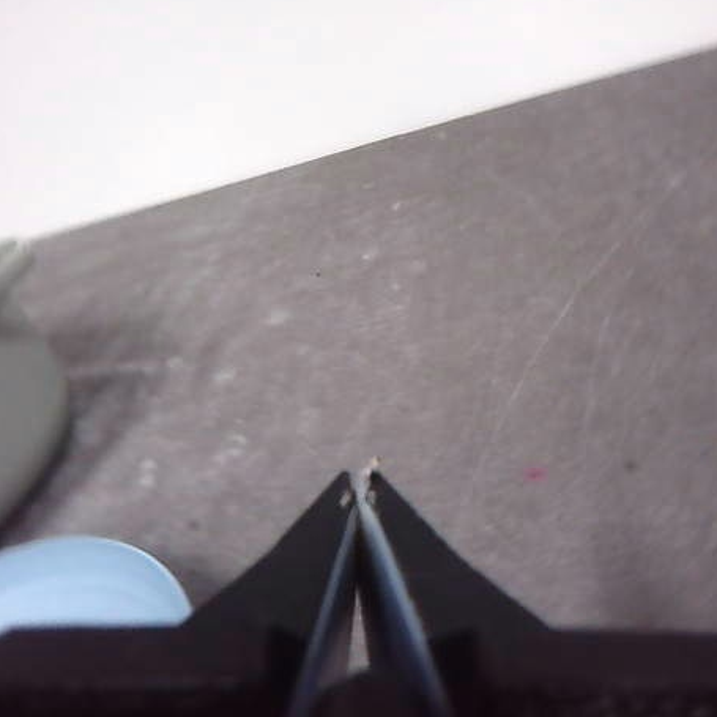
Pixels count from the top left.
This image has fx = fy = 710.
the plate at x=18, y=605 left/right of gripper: left
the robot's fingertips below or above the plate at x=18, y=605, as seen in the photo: above
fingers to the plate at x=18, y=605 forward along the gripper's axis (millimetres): 140
